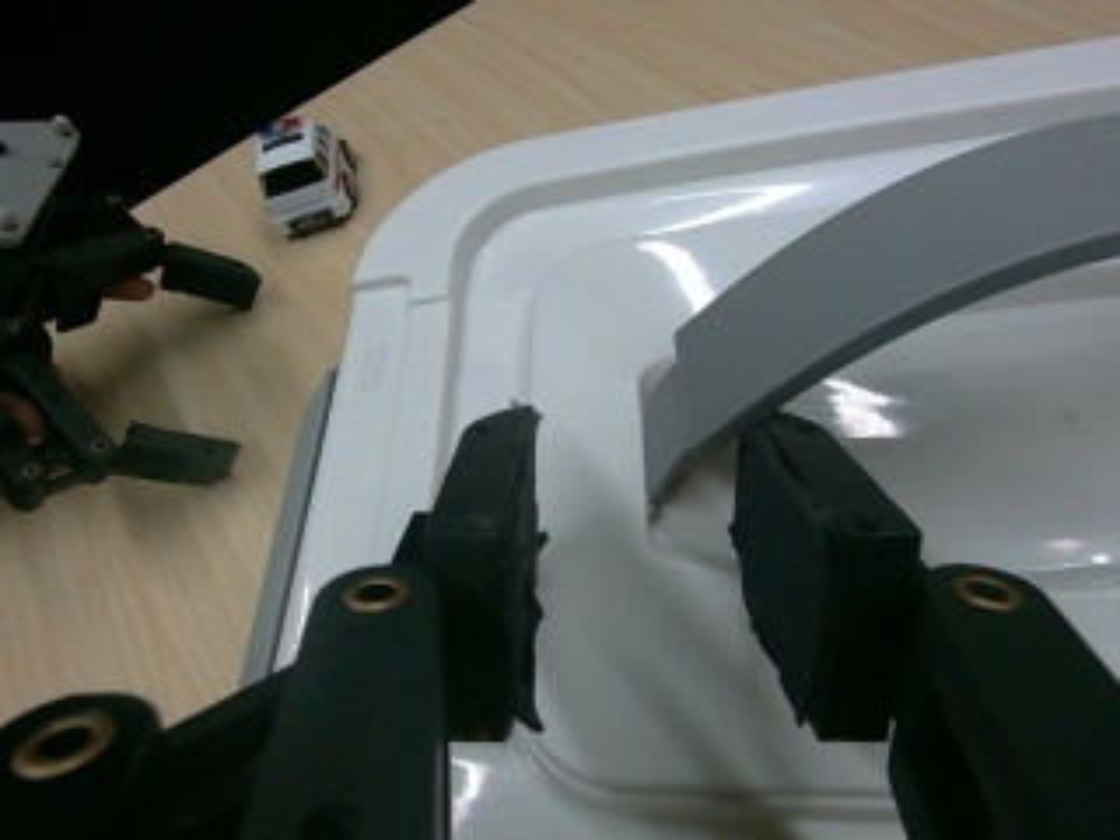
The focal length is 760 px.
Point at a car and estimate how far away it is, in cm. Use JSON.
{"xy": [302, 152], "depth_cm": 35.6}
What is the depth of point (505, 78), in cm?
42.4
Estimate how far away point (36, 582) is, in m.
0.30
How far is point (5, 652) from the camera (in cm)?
28.4
